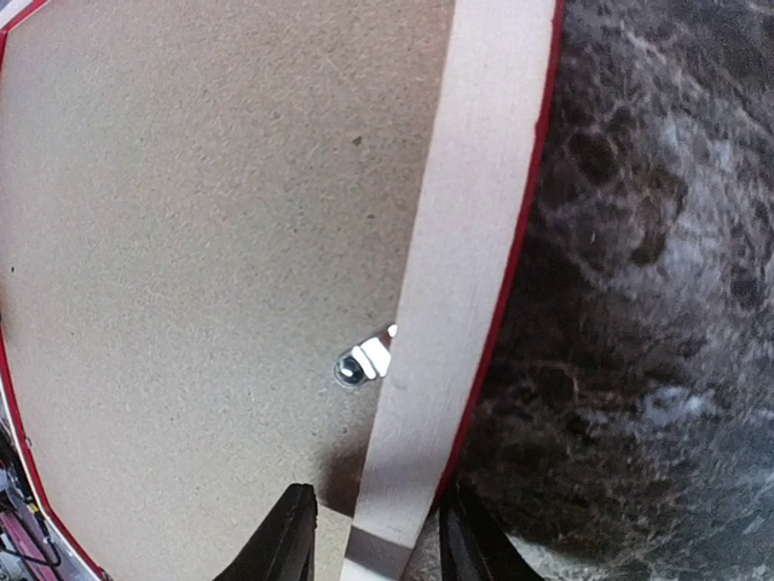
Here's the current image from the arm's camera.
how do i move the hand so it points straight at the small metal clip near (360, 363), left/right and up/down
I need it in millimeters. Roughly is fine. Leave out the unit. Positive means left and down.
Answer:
(4, -33)
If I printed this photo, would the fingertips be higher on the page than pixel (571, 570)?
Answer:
yes
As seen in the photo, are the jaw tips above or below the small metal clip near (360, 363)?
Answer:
below
